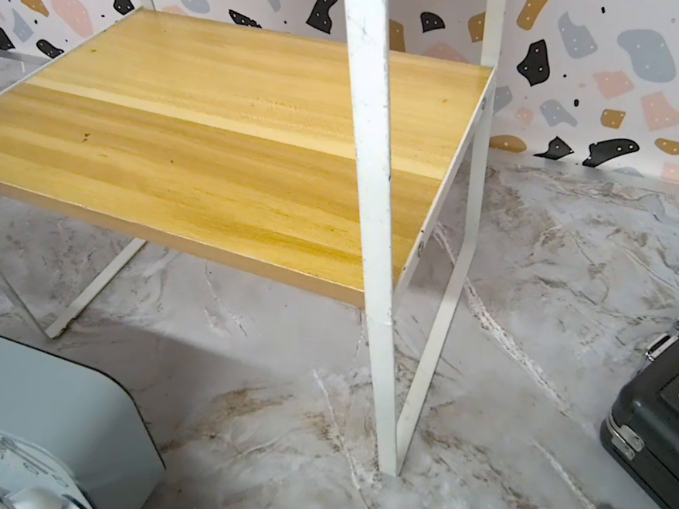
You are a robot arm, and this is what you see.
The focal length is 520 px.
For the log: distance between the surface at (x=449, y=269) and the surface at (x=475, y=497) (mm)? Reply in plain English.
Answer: Around 176 millimetres, point to point.
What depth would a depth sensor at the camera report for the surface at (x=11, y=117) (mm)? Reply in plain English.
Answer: That's 334 millimetres.
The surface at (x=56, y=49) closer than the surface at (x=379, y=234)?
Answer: Nope.
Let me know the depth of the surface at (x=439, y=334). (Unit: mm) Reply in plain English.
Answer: It's roughly 387 millimetres from the lens.
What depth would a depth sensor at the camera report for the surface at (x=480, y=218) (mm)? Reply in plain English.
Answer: Its depth is about 472 millimetres.
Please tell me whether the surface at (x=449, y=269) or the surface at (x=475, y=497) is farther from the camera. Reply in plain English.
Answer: The surface at (x=449, y=269), it's more distant.
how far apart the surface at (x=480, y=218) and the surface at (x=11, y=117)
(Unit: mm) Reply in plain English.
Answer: About 360 millimetres.
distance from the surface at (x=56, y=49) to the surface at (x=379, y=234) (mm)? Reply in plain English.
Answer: Roughly 759 millimetres in a straight line.
